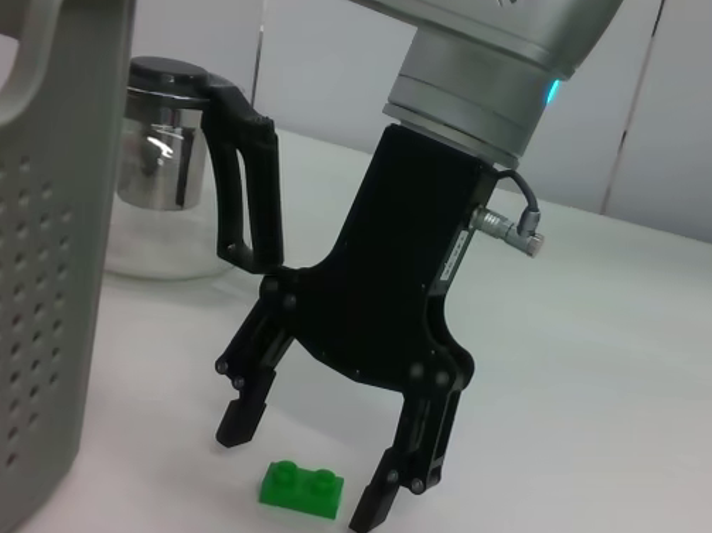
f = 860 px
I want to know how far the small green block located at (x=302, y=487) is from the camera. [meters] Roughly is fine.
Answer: 0.35 meters.
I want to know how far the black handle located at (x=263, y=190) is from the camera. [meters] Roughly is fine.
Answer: 0.49 meters.
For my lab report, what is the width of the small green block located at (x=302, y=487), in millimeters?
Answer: 17 millimeters.
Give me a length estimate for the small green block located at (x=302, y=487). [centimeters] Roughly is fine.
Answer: 3 centimeters.
